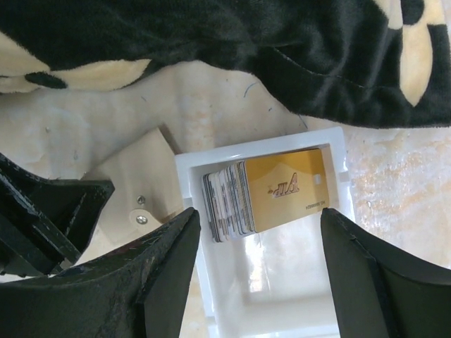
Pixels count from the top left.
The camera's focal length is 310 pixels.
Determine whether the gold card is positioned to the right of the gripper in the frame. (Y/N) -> Y
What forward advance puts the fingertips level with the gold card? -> The forward distance from the fingertips along the tool axis to the gold card is 7.2 centimeters.
